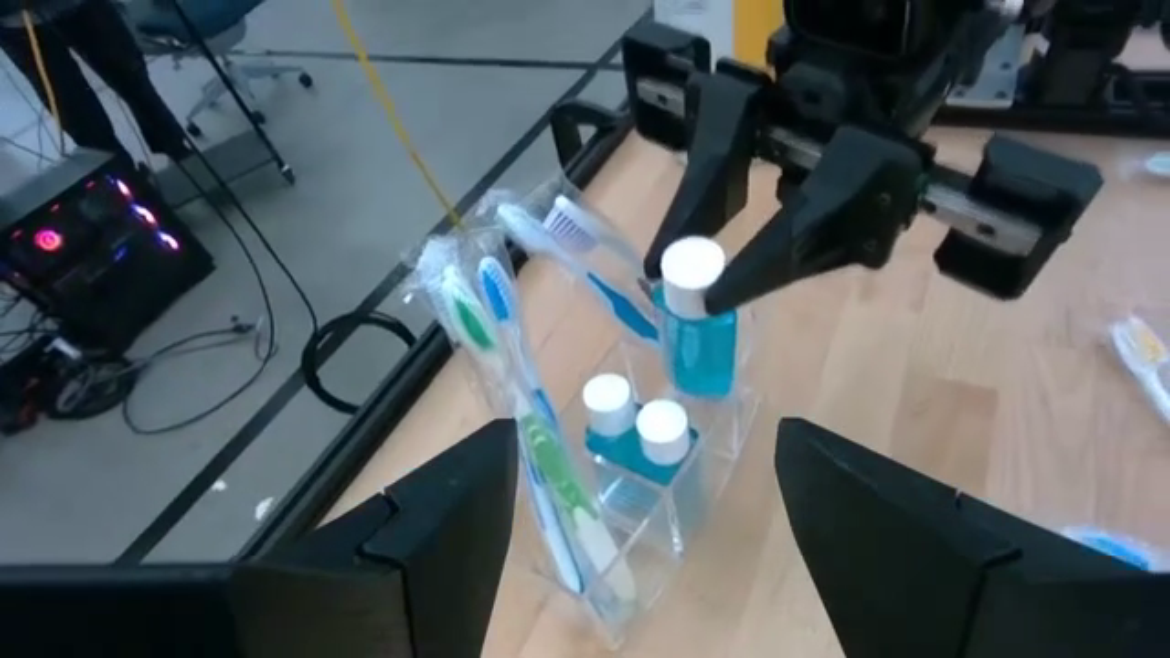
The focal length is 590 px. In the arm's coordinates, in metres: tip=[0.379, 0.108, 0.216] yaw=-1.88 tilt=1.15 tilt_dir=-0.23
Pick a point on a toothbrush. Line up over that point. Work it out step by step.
Toothbrush: pixel (521, 227)
Where the gripper would land: below the image
Error right in the image ~ -0.047 m
Error up in the image ~ 0.137 m
Image right, in the arm's axes = (cos(yaw), sin(yaw)) = (cos(-1.88), sin(-1.88)) = (-0.304, -0.953)
Image up, in the arm's axes = (-sin(yaw), cos(yaw)) = (0.953, -0.304)
Move = error right * image right + error up * image up = -0.047 * (-0.304, -0.953) + 0.137 * (0.953, -0.304) = (0.145, 0.003) m
Target = tip + move = (0.379, 0.108) + (0.145, 0.003) = (0.524, 0.111) m
Length of the move = sqrt(0.145**2 + 0.003**2) = 0.145 m
Lined up before the move (within 0.02 m)? 0.145 >= 0.02, so no
